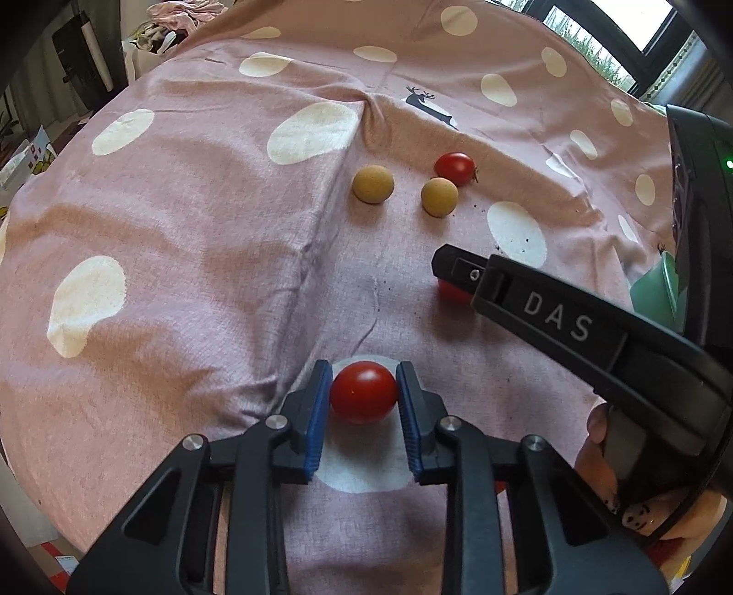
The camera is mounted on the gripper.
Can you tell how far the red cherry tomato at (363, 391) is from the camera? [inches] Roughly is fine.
4in
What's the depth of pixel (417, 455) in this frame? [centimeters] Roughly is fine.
7cm
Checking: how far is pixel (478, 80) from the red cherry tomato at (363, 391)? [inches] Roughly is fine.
18in
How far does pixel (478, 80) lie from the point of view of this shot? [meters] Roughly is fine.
0.30m
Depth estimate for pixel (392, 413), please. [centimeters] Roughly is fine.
12cm
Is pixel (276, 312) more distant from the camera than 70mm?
yes
